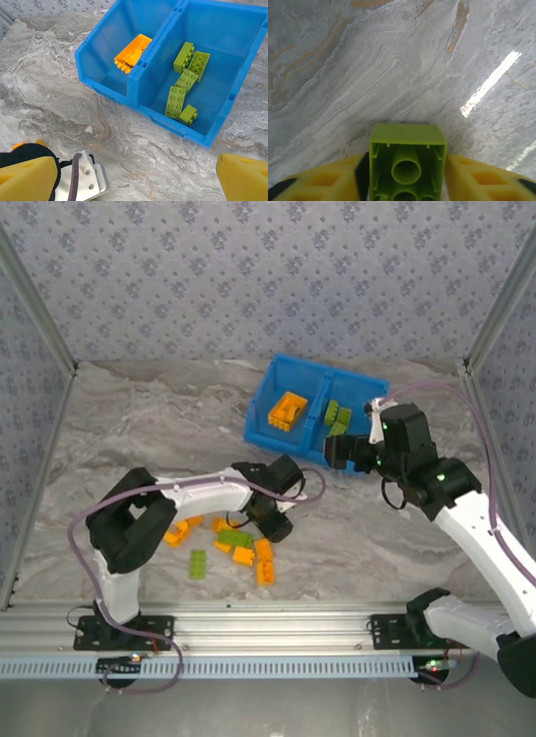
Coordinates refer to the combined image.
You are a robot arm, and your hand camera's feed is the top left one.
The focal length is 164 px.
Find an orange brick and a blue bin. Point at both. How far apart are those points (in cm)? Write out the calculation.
Orange brick: pixel (133, 53), depth ≈ 42.2 cm
Blue bin: pixel (104, 79), depth ≈ 43.0 cm
Offset in the image plane ≈ 10.0 cm
Depth offset = 43.0 - 42.2 = 0.8 cm
Total distance = sqrt(offset in the image plane^2 + depth offset^2) = sqrt(10.0^2 + 0.8^2) = 10.0 cm
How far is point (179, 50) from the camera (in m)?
0.373
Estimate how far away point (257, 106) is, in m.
0.309
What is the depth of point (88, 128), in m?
0.388
